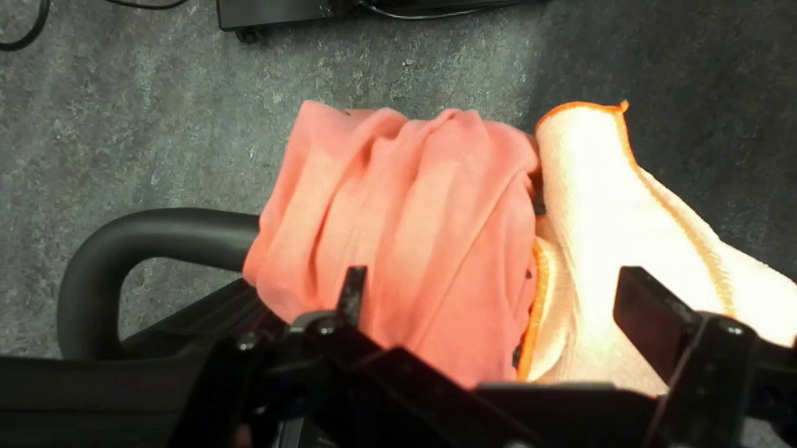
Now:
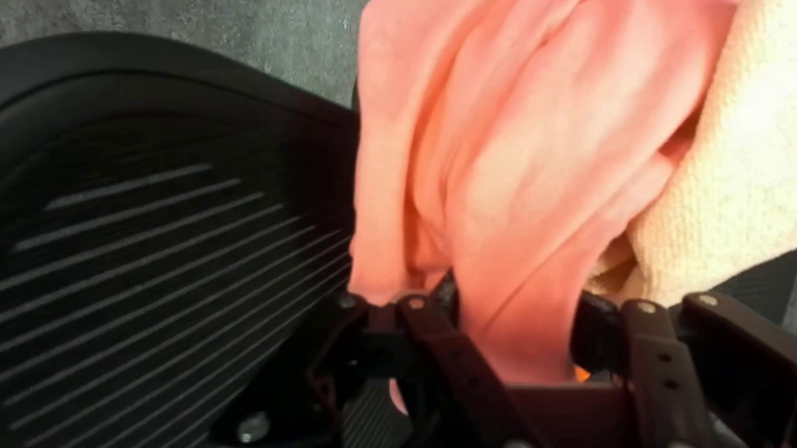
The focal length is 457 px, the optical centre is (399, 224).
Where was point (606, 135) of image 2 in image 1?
out of view
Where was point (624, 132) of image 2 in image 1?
out of view
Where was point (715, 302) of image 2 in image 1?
moved
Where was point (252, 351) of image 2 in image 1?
on the gripper
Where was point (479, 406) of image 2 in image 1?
on the gripper
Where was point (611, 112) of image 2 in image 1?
out of view
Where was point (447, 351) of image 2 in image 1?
on the gripper
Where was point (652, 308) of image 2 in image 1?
on the gripper
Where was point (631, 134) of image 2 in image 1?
out of view
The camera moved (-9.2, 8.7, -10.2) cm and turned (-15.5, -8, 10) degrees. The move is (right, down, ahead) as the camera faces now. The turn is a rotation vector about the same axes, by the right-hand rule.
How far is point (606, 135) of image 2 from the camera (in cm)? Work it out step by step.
In image 1: out of view, so can't triangulate
Depth by eye ≈ 12.8 cm
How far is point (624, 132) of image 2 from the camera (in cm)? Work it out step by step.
In image 1: out of view, so can't triangulate
Depth by eye ≈ 12.7 cm
